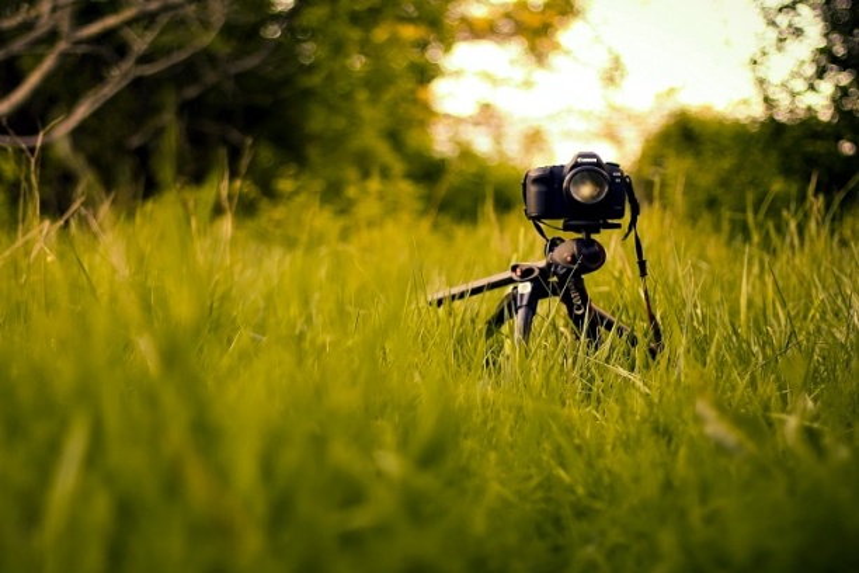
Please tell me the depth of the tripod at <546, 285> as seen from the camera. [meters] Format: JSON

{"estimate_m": 1.677}

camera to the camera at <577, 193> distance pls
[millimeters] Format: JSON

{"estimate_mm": 1577}

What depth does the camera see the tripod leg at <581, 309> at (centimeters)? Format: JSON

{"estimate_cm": 161.6}

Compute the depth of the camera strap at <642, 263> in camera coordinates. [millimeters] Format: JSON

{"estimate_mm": 1587}

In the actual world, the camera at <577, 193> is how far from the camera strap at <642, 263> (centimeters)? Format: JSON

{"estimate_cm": 13.8}

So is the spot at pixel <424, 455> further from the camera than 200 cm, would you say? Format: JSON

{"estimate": false}

